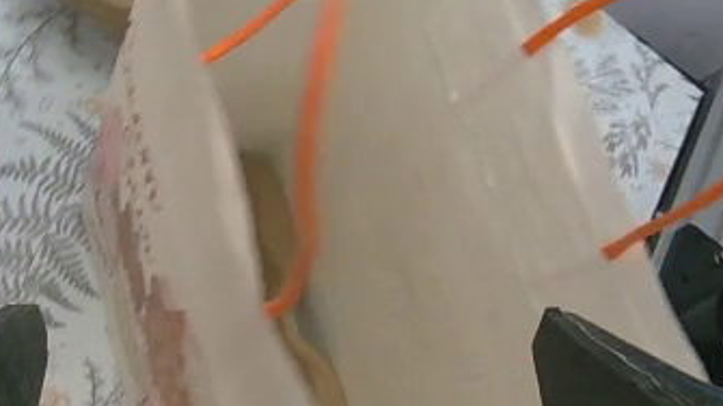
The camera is 45.7cm above the table.
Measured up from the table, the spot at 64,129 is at 0.0cm.
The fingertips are 32.1cm off the table.
